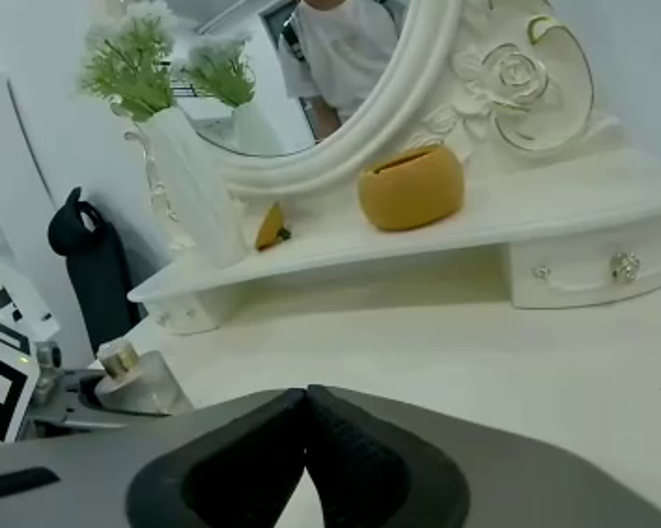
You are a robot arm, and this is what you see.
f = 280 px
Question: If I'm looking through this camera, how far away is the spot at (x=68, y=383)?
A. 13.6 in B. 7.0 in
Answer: B. 7.0 in

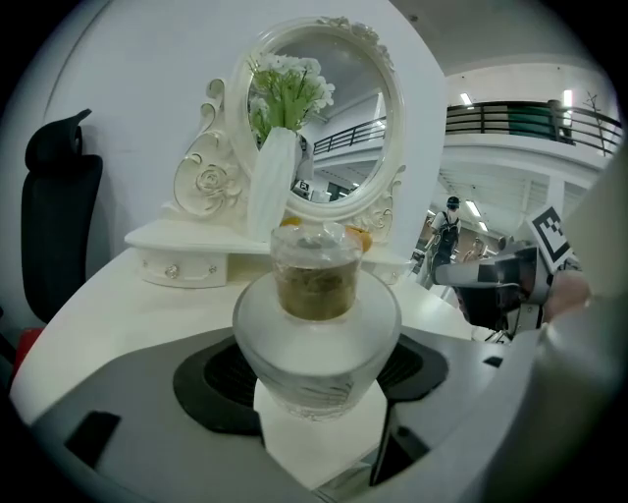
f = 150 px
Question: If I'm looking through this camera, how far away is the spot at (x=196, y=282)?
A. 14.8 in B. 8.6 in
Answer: B. 8.6 in

